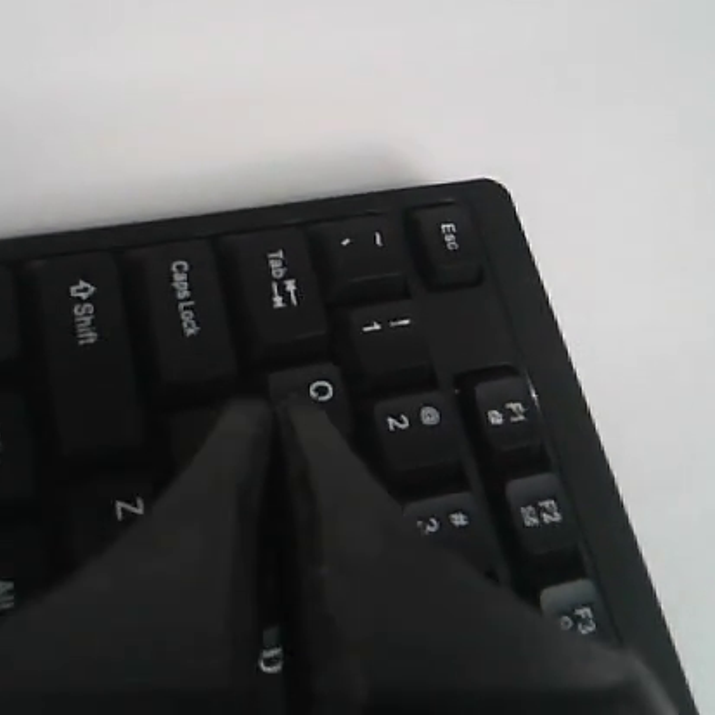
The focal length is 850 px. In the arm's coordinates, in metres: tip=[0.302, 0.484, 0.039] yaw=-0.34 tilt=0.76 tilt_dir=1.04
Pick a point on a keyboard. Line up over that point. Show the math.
Keyboard: at (23, 386)
Spot straight below the gripper: (219, 531)
Error right in the image ≈ -0.039 m
Error up in the image ≈ 0.022 m
Image right, in the arm's axes = (cos(yaw), sin(yaw)) = (cos(-0.34), sin(-0.34)) = (0.943, -0.333)
Image up, in the arm's axes = (-sin(yaw), cos(yaw)) = (0.333, 0.943)
Move = error right × image right + error up × image up = -0.039 × (0.943, -0.333) + 0.022 × (0.333, 0.943) = (-0.029, 0.034) m
New position = tip + move = (0.302, 0.484) + (-0.029, 0.034) = (0.273, 0.518) m
Distance to move = √((-0.029)² + 0.034²) = 0.045 m
Lined up to begin with (within 0.02 m)? 0.045 ≥ 0.02, so no
